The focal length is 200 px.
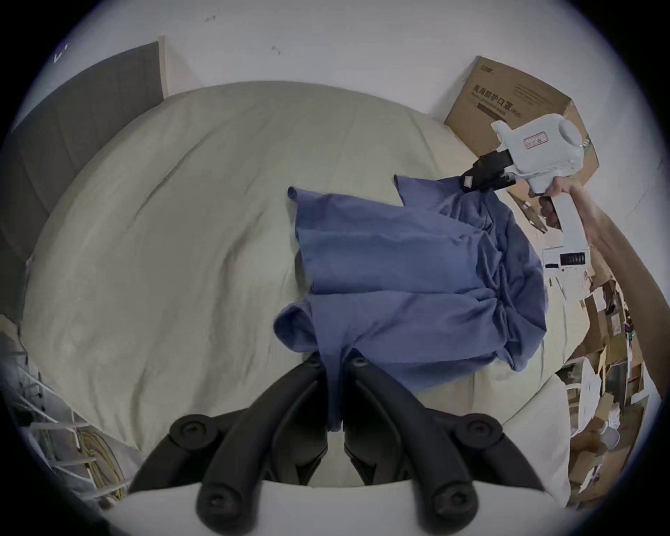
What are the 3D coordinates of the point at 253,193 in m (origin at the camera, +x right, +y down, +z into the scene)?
(-0.102, -0.095, 0.225)

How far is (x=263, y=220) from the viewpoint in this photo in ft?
0.683

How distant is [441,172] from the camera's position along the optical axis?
378 millimetres

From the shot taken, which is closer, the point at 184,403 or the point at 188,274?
the point at 184,403

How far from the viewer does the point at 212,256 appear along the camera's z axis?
175mm

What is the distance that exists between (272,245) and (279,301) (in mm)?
60

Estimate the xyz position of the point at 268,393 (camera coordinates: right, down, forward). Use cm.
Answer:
(-2.6, 4.9, 6.6)

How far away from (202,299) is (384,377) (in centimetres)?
16.3

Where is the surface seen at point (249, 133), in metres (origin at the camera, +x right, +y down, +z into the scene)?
(-0.164, -0.258, 0.299)

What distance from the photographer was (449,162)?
43.0 centimetres

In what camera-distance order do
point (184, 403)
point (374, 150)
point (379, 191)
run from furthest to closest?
point (374, 150) → point (379, 191) → point (184, 403)

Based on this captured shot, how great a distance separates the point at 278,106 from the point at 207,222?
0.430 meters

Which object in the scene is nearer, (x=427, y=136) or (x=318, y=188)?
(x=318, y=188)

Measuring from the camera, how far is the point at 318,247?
0.600 feet

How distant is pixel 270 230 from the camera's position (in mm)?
204

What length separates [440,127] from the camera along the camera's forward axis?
2.226 ft

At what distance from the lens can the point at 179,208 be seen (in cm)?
19.1

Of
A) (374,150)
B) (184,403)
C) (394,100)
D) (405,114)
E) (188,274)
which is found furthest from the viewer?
(394,100)

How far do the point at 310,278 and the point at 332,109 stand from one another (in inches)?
21.08

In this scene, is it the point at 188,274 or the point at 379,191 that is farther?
the point at 379,191

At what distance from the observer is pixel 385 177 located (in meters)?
0.301

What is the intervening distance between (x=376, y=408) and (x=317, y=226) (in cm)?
17.4

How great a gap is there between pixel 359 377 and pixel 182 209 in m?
0.258
